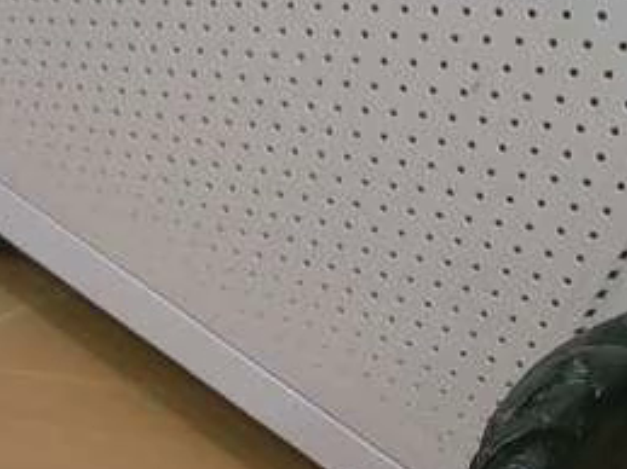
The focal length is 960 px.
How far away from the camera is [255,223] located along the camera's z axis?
24.77 inches

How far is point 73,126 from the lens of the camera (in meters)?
0.695

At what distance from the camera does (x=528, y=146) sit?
512mm

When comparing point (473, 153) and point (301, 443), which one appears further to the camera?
point (301, 443)

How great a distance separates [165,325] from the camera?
0.701 metres

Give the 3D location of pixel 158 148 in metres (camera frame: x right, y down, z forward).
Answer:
(-0.100, -0.055, 0.656)

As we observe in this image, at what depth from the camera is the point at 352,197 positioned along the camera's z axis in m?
0.583

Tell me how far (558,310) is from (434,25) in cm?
17.2

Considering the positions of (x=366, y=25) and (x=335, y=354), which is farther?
(x=335, y=354)

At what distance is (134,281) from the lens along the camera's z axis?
708 mm

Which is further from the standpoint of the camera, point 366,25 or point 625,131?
point 366,25

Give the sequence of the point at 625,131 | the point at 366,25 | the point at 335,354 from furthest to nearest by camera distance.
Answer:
the point at 335,354
the point at 366,25
the point at 625,131

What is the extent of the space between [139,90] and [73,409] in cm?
23.8

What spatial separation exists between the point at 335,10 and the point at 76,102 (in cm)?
22.1

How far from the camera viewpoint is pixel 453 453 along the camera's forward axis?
1.958 ft

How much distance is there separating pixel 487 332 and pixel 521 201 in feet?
0.278

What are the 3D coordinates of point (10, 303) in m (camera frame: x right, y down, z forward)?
(-0.237, 0.057, 0.792)

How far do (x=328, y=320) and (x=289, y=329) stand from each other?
33 mm

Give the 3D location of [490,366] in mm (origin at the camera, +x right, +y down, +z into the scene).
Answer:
(107, 80, 563)

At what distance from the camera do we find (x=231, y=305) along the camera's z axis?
663mm

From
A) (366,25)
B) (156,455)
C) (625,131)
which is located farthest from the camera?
(156,455)

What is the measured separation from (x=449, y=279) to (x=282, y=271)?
0.121 m

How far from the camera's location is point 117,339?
79.4 cm
